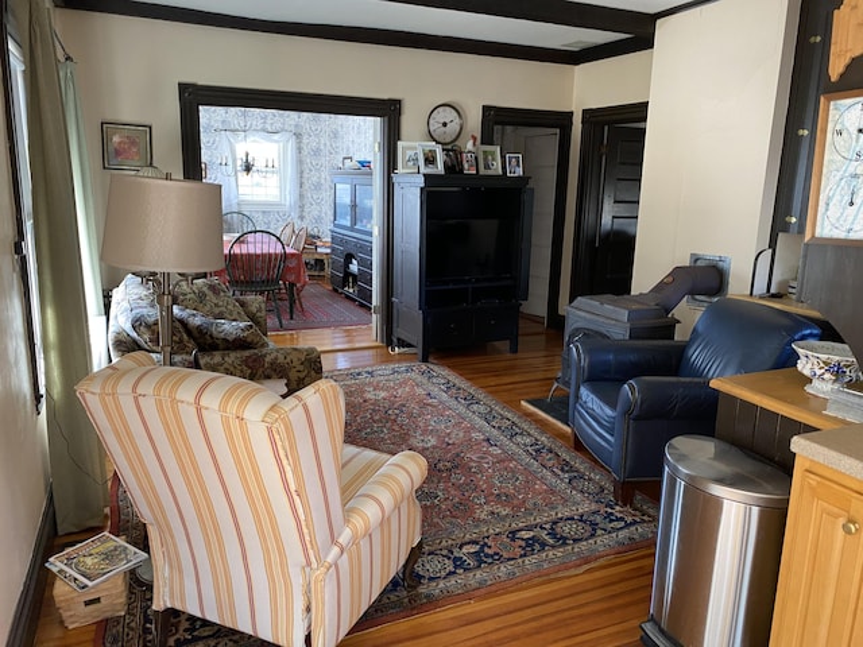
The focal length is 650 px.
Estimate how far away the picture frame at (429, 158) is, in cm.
561.7
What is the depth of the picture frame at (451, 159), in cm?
575.8
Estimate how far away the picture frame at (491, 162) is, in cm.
594.5
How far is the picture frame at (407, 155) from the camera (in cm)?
566.8
